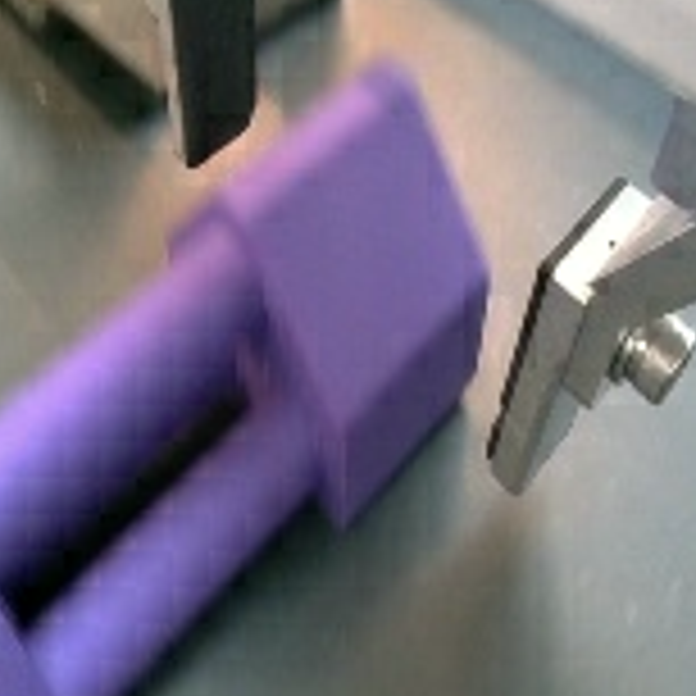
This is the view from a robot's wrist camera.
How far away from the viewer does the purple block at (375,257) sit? 0.126 metres
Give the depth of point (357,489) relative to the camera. 0.134 metres
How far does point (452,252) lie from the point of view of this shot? 0.134 metres
